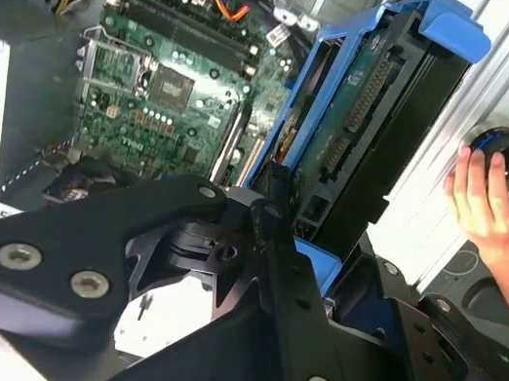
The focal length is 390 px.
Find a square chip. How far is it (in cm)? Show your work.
Pixel: (171, 90)
Edge pixels: (153, 81), (188, 96)
Size in pixels = sqrt((188 - 153)^2 + (96 - 81)^2) = 38 px
Actual size ≈ 4.2 cm
Distance from the camera = focal length * actual size / size in pixels = 390 * 4.2 / 38 = 43.1 cm
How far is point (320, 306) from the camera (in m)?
0.08
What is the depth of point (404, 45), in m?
0.11
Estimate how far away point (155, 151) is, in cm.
47.6
